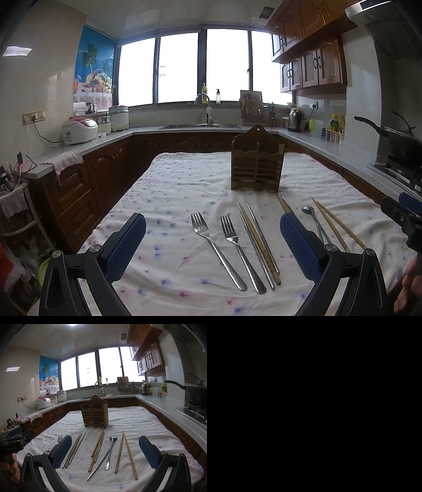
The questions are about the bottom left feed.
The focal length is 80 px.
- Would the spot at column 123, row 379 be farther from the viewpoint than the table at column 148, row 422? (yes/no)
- yes
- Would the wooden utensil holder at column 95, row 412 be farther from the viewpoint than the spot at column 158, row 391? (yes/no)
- no
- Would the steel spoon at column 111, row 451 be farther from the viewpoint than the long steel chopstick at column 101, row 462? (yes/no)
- yes
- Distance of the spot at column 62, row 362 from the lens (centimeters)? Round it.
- approx. 203cm
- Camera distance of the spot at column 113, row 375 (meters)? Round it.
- approx. 2.00m
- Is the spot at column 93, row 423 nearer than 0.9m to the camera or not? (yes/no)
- yes
